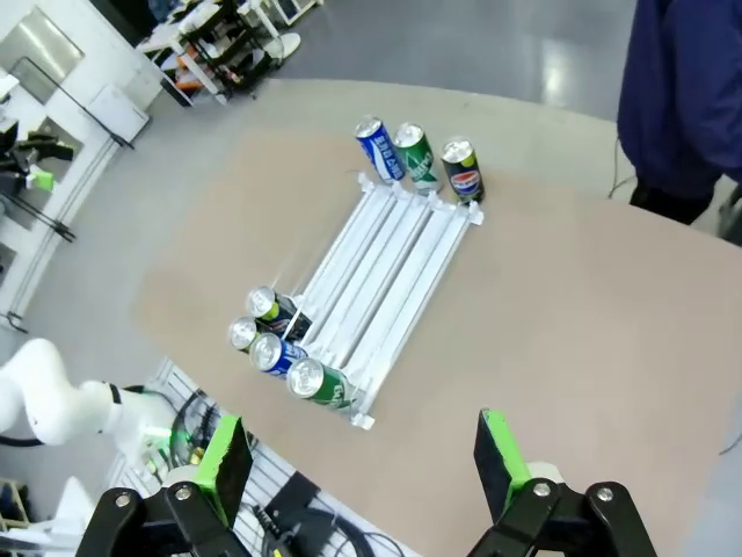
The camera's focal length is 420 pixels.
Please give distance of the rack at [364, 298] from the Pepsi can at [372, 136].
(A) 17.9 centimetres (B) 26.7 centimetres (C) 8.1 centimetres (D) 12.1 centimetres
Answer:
B
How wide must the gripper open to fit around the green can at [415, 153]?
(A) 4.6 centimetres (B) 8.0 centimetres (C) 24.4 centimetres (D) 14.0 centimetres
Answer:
A
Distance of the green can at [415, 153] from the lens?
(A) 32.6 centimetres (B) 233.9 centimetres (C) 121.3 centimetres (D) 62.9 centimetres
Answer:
D
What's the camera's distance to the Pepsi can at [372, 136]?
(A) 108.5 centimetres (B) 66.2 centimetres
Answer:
B
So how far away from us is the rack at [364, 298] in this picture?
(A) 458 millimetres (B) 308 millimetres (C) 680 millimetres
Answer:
C
